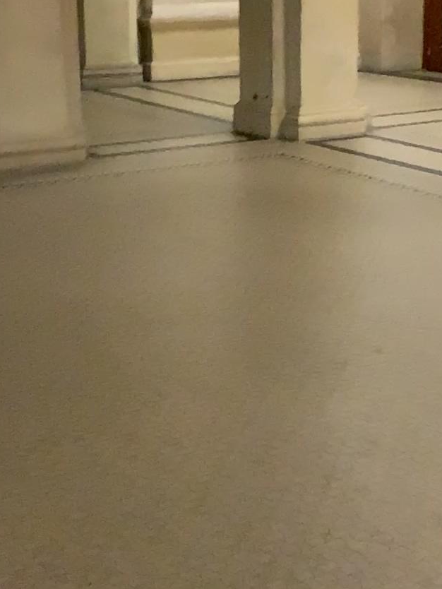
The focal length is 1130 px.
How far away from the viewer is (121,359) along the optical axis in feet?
14.0

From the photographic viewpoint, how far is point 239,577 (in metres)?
2.83

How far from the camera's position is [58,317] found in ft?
15.6

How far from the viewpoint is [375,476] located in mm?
3328

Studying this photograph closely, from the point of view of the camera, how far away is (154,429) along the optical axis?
145 inches

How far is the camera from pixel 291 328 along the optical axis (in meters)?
4.58
